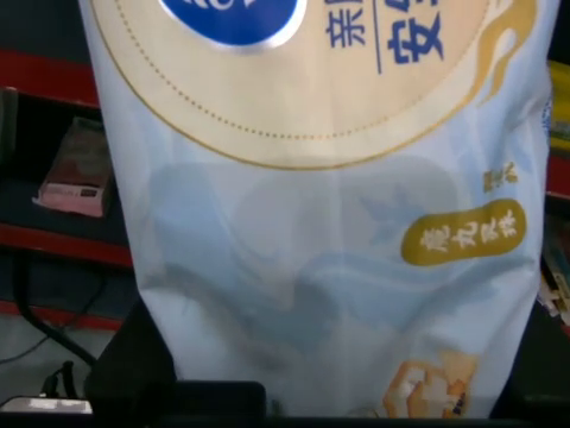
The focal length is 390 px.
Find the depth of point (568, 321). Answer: About 72.6 centimeters from the camera.
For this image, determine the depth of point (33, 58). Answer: About 37.0 centimeters.
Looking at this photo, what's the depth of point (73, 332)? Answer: Around 107.4 centimeters.
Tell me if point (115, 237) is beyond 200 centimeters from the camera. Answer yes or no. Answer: no
